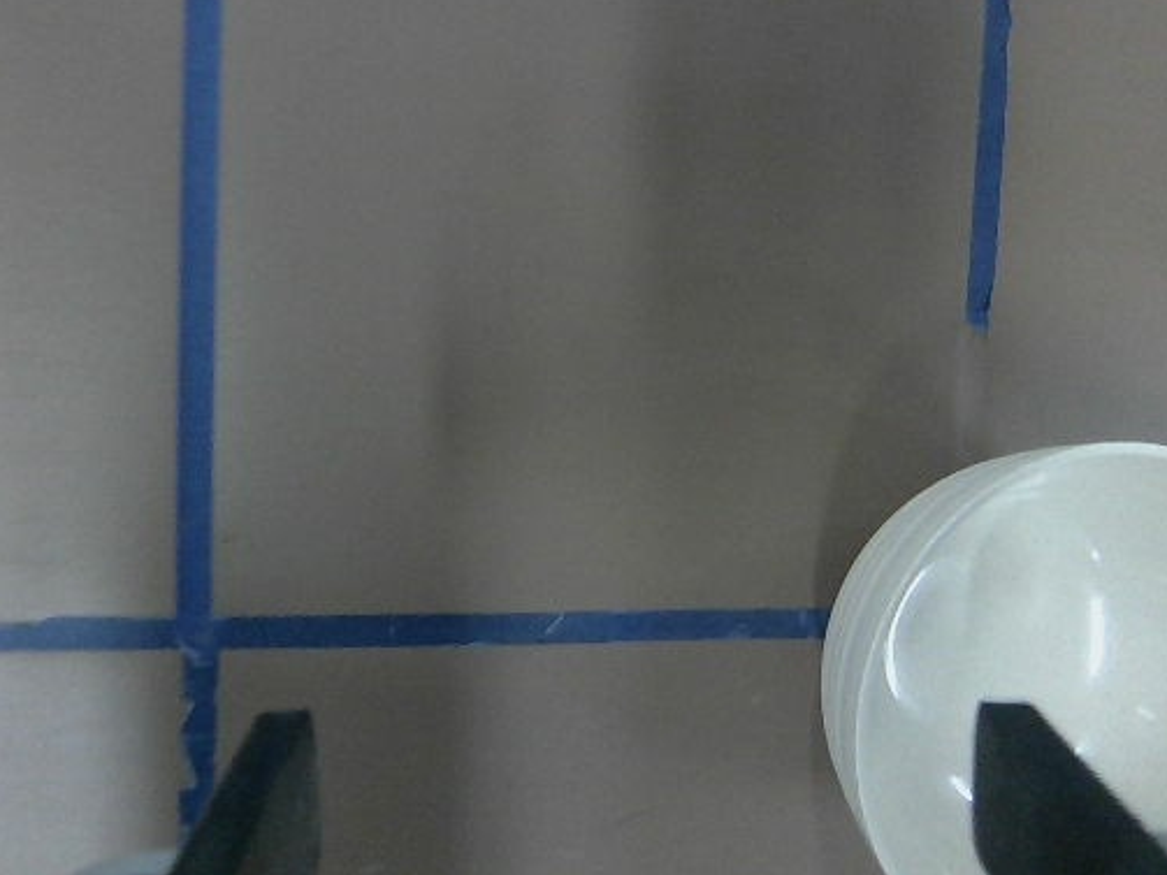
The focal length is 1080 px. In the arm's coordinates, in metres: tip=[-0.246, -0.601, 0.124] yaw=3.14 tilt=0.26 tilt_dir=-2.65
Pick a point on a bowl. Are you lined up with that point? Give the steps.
Bowl: at (1100, 583)
Where the gripper would land: (472, 543)
Offset right in the image ≈ 0.209 m
Offset up in the image ≈ -0.025 m
Image right, in the arm's axes = (cos(yaw), sin(yaw)) = (cos(3.14), sin(3.14)) = (-1.000, 0.002)
Image up, in the arm's axes = (-sin(yaw), cos(yaw)) = (-0.002, -1.000)
Move = offset right × image right + offset up × image up = 0.209 × (-1.000, 0.002) + (-0.025) × (-0.002, -1.000) = (-0.209, 0.025) m
New position = tip + move = (-0.246, -0.601) + (-0.209, 0.025) = (-0.455, -0.576) m
Length of the move = √((-0.209)² + 0.025²) = 0.210 m
Lined up (within 0.02 m)? 0.210 ≥ 0.02, so no
